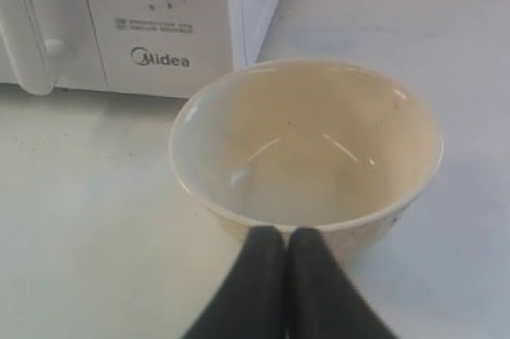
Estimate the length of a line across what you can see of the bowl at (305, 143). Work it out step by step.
True size ≈ 12.6 cm
Edges: (175, 122), (427, 181)
Size in the image = √((427 - 175)² + (181 - 122)²) = 259 px
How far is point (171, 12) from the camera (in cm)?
37.0
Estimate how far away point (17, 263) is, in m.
0.336
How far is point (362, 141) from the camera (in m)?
0.368
